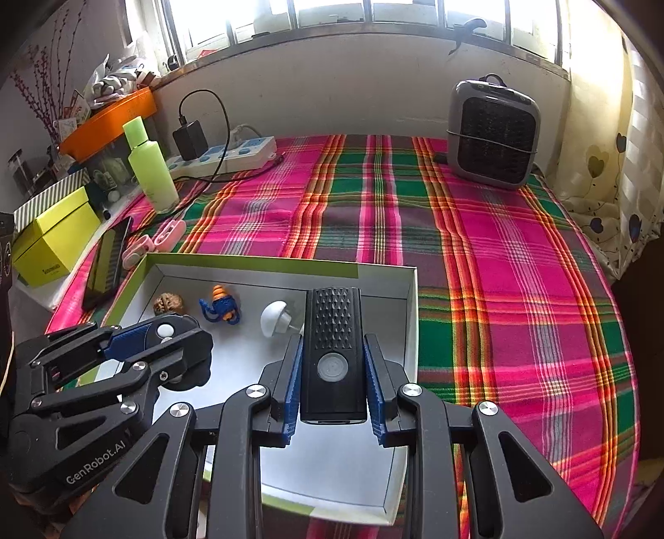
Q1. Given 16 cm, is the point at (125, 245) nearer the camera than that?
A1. No

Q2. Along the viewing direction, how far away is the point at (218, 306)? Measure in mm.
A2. 176 mm

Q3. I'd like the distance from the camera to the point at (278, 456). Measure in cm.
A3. 12.4 cm

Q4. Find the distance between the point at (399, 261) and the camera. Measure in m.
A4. 0.207 m

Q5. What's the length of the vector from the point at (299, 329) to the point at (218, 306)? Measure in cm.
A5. 6.3 cm

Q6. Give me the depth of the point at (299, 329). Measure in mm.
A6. 175 mm

